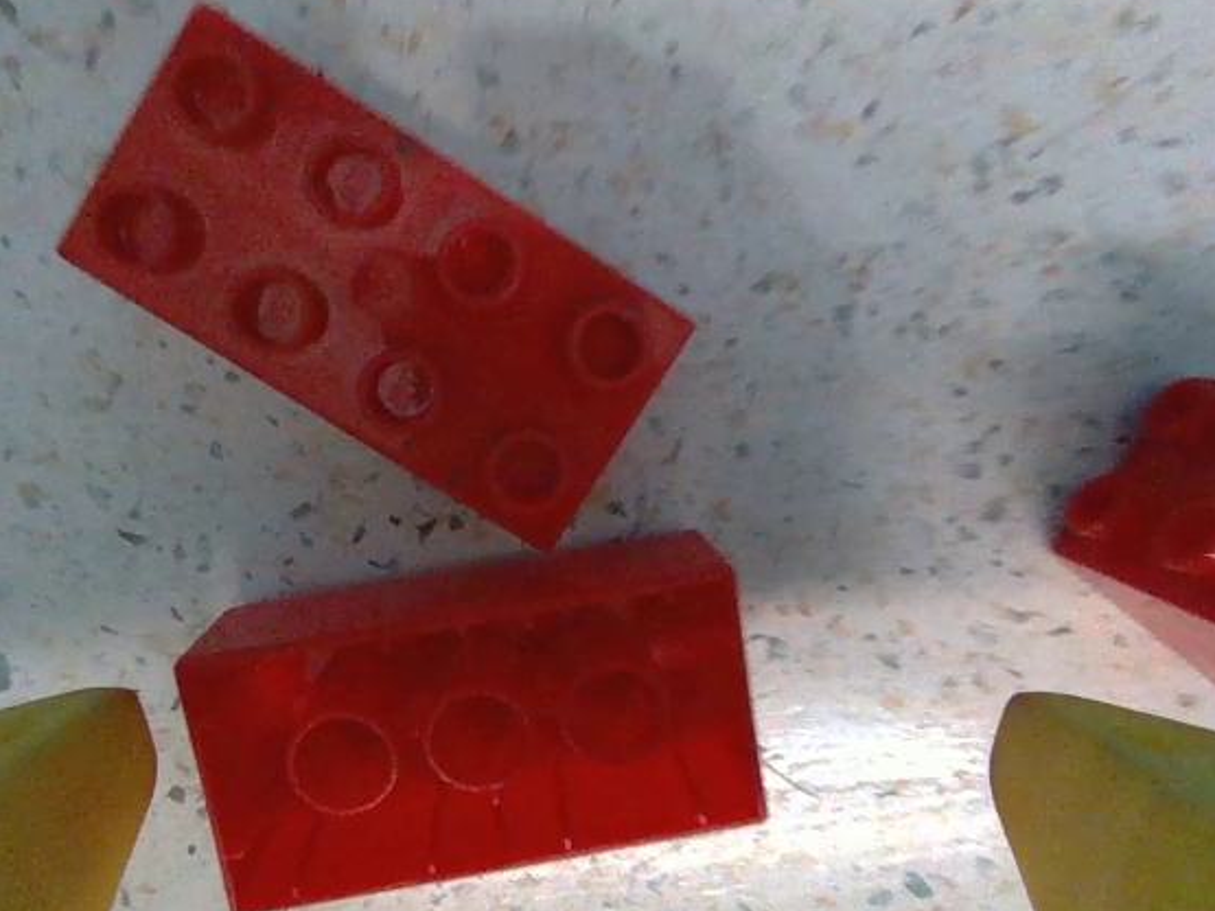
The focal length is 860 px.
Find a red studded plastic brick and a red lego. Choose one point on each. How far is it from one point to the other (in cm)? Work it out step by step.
Red studded plastic brick: at (515, 712), depth ≈ 9.8 cm
Red lego: at (1165, 524), depth ≈ 10.1 cm
Difference in the image plane ≈ 8.1 cm
Depth difference = 10.1 − 9.8 = 0.3 cm
Distance = √(difference in the image plane² + depth difference²) = √(8.1² + 0.3²) = 8.1 cm
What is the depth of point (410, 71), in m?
0.108
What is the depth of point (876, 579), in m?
0.120
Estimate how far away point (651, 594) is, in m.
0.096
